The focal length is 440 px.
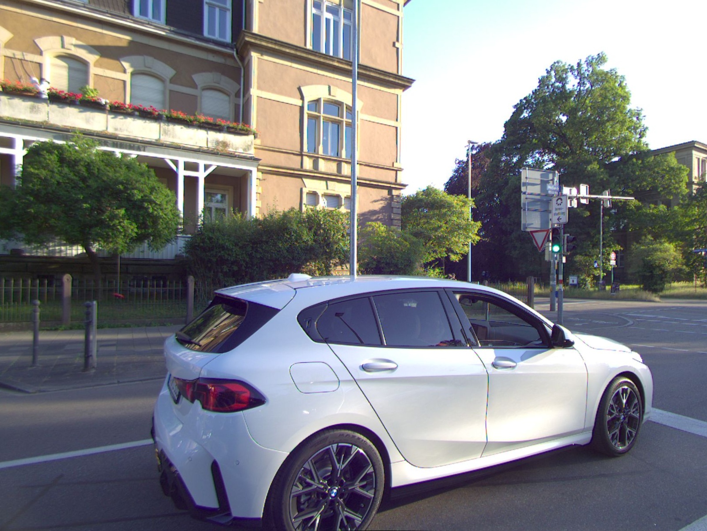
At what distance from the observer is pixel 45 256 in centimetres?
1460

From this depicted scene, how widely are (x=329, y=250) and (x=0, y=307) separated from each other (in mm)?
9367

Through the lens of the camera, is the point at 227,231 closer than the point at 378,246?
Yes

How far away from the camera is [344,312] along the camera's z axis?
2.63m

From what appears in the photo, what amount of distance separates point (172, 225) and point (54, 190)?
11.4 feet

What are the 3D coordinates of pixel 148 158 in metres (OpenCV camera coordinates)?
(-7.71, -3.88, 17.11)

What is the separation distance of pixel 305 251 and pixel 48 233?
7123 millimetres

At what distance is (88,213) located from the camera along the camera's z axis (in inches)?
464

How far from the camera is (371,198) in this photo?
20.9 meters

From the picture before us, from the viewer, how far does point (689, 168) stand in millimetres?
47289

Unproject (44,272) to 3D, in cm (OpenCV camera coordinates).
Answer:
(-1082, 25, 1613)

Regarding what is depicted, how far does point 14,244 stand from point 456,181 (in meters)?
55.1

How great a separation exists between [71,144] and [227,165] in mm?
5805

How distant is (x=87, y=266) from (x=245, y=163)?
6482 mm

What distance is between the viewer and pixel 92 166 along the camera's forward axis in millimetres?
12573

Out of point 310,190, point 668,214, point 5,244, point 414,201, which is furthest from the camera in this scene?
point 668,214

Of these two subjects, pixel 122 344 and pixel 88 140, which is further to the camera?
pixel 88 140

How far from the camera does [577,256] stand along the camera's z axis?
41428mm

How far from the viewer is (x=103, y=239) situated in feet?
37.8

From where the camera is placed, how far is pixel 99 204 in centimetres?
1221

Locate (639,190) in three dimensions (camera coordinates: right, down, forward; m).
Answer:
(35.40, -8.98, 51.53)

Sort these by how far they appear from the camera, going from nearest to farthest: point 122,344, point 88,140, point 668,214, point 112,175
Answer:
1. point 122,344
2. point 112,175
3. point 88,140
4. point 668,214

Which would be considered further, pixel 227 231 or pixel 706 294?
pixel 706 294
